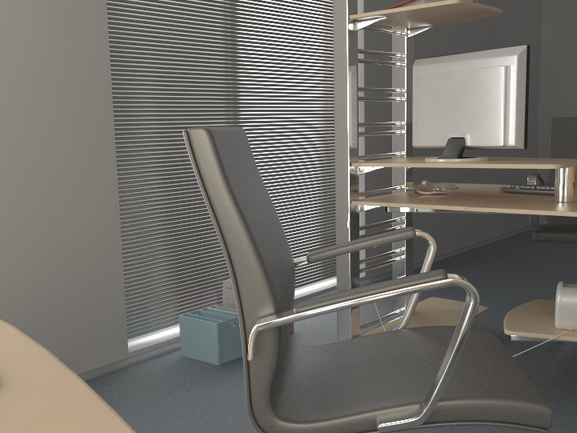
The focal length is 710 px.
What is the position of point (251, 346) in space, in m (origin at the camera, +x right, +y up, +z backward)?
(-0.07, -0.23, -1.26)

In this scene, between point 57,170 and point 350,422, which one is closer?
point 350,422

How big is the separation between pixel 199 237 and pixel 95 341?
815 mm

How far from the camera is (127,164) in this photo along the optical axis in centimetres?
321

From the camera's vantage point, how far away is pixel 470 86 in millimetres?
2786

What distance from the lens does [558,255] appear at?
558 centimetres

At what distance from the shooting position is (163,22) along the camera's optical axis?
3342mm

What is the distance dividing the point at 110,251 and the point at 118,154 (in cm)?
44

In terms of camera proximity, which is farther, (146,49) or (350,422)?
(146,49)

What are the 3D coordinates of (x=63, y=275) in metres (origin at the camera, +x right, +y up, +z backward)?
(-0.93, -0.24, -2.89)

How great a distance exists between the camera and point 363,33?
4544 millimetres

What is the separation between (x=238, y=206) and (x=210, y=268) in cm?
242

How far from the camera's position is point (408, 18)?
291 centimetres

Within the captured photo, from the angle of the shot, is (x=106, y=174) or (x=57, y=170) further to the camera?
(x=106, y=174)

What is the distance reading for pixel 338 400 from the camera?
1393 millimetres

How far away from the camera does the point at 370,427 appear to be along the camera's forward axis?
1306 millimetres

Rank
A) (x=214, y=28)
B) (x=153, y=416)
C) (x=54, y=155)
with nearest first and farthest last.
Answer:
(x=153, y=416)
(x=54, y=155)
(x=214, y=28)

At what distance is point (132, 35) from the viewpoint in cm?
319

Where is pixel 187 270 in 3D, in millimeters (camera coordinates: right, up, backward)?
(-508, -274, -3547)

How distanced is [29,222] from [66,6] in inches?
34.7

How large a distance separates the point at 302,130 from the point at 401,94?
1.01 metres

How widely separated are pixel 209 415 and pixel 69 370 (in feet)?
5.72

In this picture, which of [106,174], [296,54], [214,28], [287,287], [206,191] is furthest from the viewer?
[296,54]
